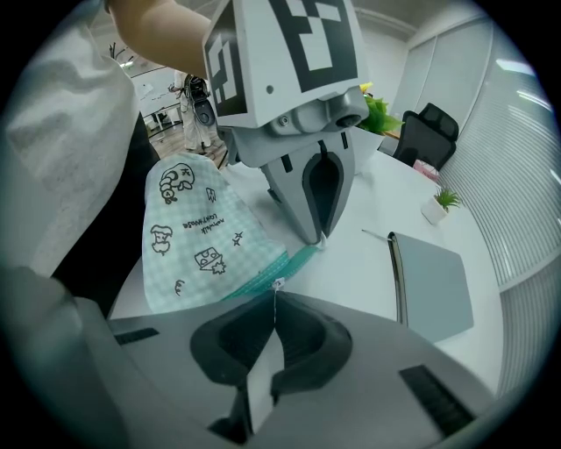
Could you work out the distance between the point at x=209, y=195 and the point at x=303, y=121? (Unit: centimetres) Use a full sentence. The distance of the point at x=209, y=195 from the point at x=303, y=121 is about 11.6 cm.
The point at x=303, y=121 vs the point at x=243, y=242, which is nearer the lens? Use a full sentence. Looking at the point at x=303, y=121 and the point at x=243, y=242, what sits nearer the lens is the point at x=303, y=121.
Work out how far the point at x=283, y=130 is from the camera's viewpoint. (Unit: centimetres) Use a full sentence. The z-distance from the camera to the point at x=283, y=130 is 7.1 cm.
Camera-to-point at x=289, y=138 range? (Unit: centimetres) Use a full sentence. The depth at the point at x=289, y=138 is 8.2 cm.
What's the depth to the point at x=209, y=195? (Unit: centimetres) Use a full sentence. The depth of the point at x=209, y=195 is 13.5 cm.
How far away from the viewer does the point at x=390, y=307 sit? (Unit: centimetres) Use a full sentence. In camera coordinates, the point at x=390, y=307 has a depth of 10.9 cm.
